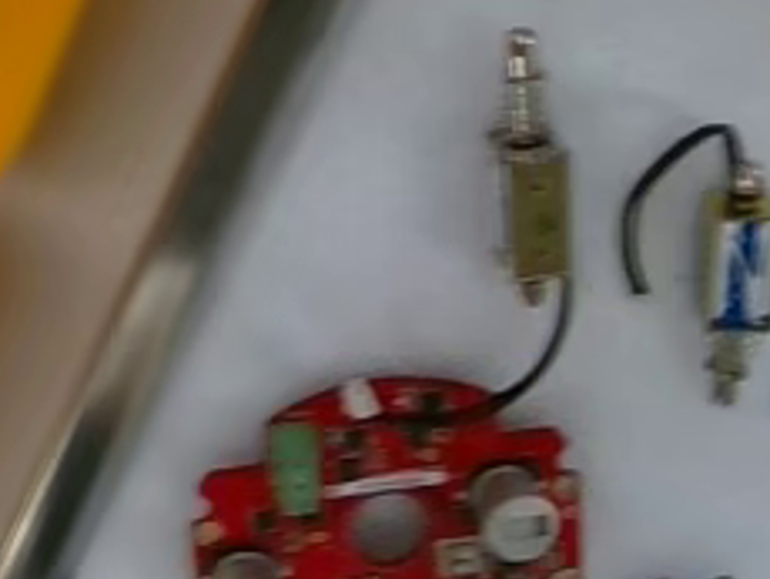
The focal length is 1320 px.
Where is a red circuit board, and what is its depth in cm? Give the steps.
Position in the image: (363, 557)
Endpoints: (195, 553), (580, 553)
Apparent size = 580 - 195 = 385 px
True size ≈ 9.1 cm
Depth = focal length * true size / apparent size = 1320 * 9.1 / 385 = 31.2 cm
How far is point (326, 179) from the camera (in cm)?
27.8
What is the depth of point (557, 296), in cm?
29.5
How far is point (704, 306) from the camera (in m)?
0.298
